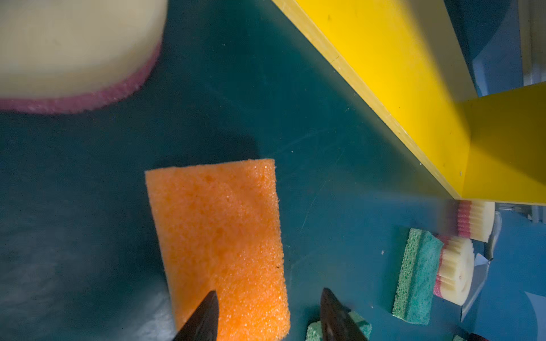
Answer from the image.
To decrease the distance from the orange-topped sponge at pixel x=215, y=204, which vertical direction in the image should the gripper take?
Up.
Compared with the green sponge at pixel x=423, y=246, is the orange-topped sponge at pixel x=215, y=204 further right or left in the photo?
Left.
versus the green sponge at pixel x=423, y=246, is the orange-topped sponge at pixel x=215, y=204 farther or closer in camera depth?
Closer.
